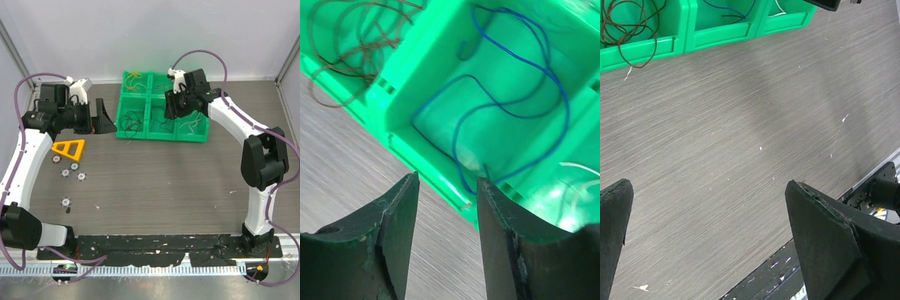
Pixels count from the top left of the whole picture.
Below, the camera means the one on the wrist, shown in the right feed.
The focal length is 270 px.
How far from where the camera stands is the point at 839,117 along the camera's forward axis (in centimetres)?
59.3

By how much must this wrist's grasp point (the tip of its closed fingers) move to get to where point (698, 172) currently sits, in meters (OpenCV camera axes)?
(-0.057, 0.016, 0.255)

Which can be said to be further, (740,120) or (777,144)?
(777,144)

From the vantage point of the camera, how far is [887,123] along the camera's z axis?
70.6 cm

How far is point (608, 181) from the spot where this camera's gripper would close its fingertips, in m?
0.241

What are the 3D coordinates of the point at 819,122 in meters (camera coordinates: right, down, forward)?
(0.136, -0.055, 0.557)

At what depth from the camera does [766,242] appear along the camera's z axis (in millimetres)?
490

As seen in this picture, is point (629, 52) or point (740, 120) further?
point (740, 120)

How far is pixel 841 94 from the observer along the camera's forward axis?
0.593 meters

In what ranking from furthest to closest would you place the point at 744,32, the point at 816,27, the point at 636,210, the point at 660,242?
the point at 816,27
the point at 744,32
the point at 660,242
the point at 636,210

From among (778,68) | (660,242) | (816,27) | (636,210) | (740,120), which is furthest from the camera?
(816,27)

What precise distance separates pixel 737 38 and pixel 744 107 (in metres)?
0.106

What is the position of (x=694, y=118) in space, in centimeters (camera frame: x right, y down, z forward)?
(-8.2, -4.7, 39.4)

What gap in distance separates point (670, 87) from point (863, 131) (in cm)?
46.4

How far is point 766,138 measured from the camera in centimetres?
47.8

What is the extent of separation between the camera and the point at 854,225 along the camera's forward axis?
0.085 m

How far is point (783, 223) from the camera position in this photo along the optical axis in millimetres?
511

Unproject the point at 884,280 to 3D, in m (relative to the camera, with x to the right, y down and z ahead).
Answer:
(0.033, 0.032, 0.070)

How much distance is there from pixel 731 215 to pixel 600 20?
0.332 meters

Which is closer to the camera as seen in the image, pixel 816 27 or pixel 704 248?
pixel 704 248

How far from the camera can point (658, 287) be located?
0.373 metres

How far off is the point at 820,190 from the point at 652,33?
425mm

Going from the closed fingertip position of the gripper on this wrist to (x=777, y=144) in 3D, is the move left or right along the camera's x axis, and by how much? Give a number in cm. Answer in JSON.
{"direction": "right", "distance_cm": 6.9}

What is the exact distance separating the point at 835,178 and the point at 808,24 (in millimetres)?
316

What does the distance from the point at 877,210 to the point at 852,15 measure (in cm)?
44.3

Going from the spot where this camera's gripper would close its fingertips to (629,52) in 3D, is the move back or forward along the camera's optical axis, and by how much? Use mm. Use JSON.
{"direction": "forward", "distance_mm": 147}

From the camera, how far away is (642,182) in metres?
0.352
